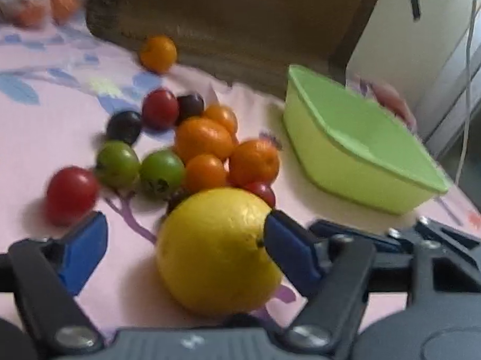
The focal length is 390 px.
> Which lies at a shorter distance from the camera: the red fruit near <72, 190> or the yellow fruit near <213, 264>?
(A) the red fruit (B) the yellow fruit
B
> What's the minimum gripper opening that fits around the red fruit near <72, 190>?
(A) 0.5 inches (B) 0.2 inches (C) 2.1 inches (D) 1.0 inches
D
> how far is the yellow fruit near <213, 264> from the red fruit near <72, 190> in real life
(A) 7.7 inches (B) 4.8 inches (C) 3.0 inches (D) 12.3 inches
C
